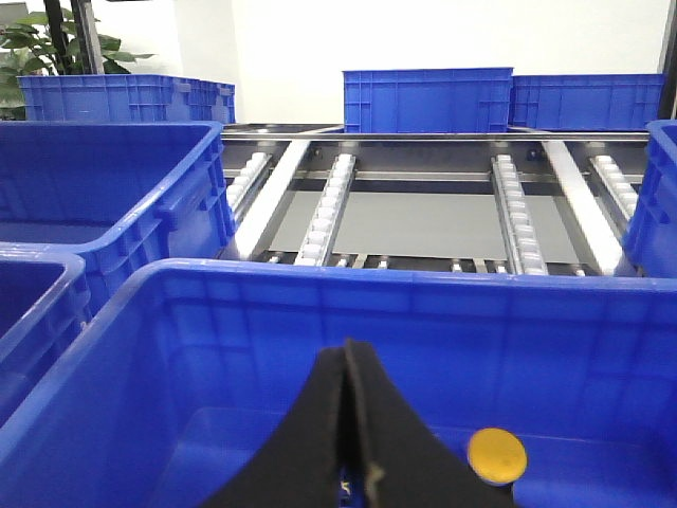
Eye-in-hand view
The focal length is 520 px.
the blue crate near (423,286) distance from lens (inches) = 15
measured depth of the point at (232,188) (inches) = 36
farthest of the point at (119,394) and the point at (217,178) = point at (217,178)
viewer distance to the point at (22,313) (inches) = 18
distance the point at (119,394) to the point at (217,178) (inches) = 15
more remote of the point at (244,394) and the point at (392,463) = point at (244,394)
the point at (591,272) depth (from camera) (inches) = 26
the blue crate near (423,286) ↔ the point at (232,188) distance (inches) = 24
